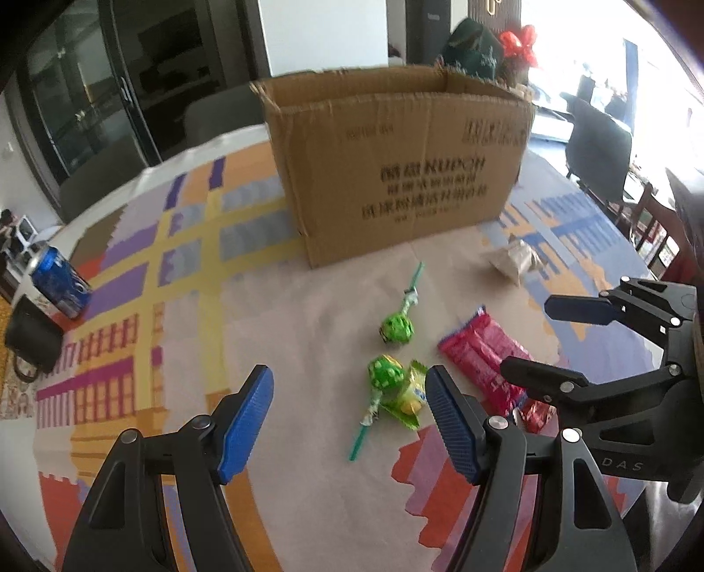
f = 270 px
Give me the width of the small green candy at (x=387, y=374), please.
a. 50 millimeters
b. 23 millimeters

b

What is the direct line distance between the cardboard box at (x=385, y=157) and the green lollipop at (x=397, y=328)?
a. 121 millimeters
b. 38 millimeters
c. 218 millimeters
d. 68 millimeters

a

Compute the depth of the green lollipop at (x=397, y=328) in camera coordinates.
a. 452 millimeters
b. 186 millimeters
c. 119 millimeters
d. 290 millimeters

b

